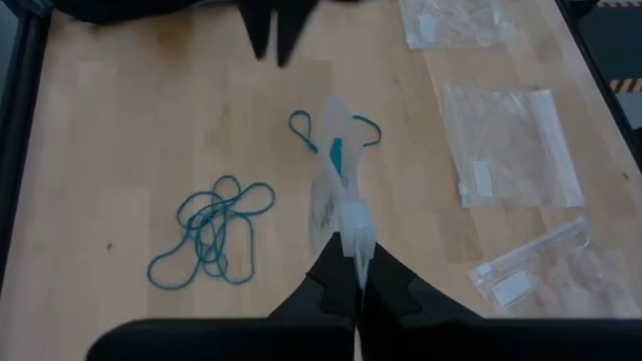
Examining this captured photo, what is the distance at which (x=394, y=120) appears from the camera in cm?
41.9

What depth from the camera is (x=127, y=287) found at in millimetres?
319

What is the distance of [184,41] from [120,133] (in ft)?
0.47

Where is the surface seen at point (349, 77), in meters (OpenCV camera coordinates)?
(0.037, -0.132, 0.437)

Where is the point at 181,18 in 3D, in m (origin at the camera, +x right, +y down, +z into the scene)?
(-0.182, -0.212, 0.447)

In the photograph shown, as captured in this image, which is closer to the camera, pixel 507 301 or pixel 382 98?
pixel 507 301

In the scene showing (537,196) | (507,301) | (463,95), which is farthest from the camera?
(463,95)

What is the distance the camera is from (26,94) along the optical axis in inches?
14.72

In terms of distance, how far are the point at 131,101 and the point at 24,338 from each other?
253mm

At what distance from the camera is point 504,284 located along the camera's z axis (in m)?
0.35

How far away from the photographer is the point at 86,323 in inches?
12.01

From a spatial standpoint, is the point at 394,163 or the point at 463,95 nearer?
the point at 394,163

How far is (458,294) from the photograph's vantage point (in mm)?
346

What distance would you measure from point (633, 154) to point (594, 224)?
12.8 cm

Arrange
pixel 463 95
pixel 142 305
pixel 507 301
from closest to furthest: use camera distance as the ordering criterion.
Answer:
pixel 142 305
pixel 507 301
pixel 463 95

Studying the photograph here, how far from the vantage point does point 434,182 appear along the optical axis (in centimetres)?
39.2

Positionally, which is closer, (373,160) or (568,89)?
(373,160)

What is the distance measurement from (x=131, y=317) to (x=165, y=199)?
4.57 inches

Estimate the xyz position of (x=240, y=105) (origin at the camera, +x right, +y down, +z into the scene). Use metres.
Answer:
(-0.095, -0.088, 0.406)

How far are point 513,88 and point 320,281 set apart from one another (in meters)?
0.48

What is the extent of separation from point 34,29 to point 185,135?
22.5 cm

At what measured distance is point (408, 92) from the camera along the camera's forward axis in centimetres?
43.7

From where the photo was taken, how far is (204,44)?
0.43 metres
